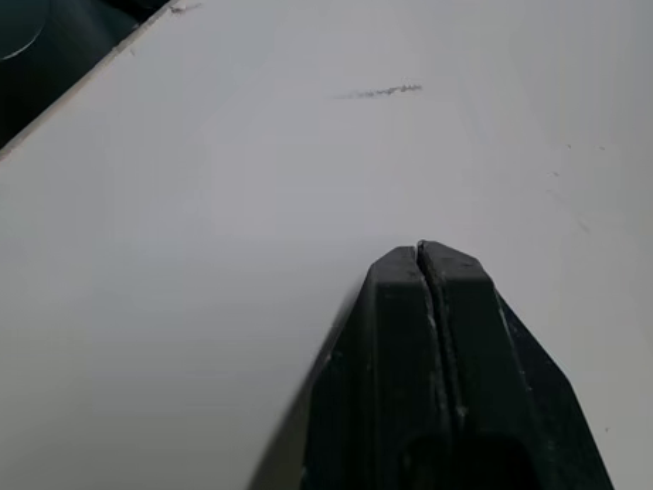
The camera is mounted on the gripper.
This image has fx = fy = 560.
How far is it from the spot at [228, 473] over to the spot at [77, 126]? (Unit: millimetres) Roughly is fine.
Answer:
58
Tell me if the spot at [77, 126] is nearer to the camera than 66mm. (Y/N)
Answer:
N
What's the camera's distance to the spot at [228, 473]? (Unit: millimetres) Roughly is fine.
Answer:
84
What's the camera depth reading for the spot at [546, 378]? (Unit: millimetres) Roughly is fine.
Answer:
65
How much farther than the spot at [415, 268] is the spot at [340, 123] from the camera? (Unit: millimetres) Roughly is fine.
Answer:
25
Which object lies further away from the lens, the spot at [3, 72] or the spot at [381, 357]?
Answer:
spot at [3, 72]
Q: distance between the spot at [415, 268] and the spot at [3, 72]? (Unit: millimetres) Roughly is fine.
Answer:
204
